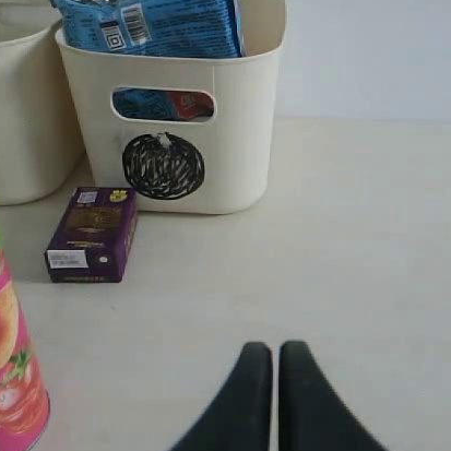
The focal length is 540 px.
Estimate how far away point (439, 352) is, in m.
0.354
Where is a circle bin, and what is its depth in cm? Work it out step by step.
Position in the image: (227, 145)
Edges: (83, 133), (274, 97)
Size in the image = sqrt((274 - 83)**2 + (133 - 97)**2) = 194 px
True size ~ 15.6 cm
Distance from the camera = focal length * true size / size in the image = 540 * 15.6 / 194 = 43.4 cm
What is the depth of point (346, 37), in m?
0.604
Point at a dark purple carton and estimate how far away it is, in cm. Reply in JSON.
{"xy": [86, 251], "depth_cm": 38.2}
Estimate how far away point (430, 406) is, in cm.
31.9
